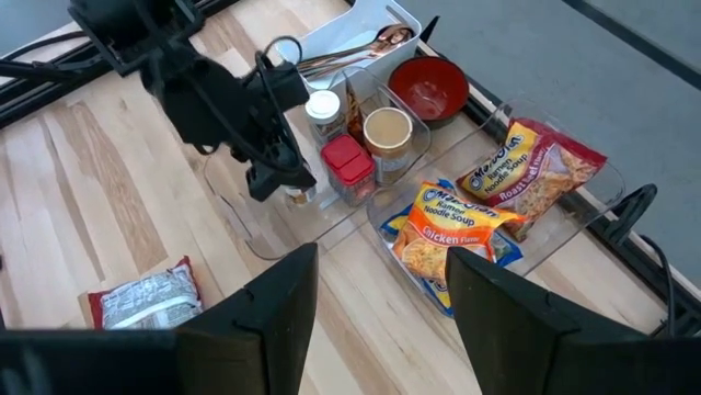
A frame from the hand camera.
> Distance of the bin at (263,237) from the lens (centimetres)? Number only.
51.1
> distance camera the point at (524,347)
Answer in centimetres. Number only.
6.7
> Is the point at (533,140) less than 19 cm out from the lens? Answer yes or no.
no
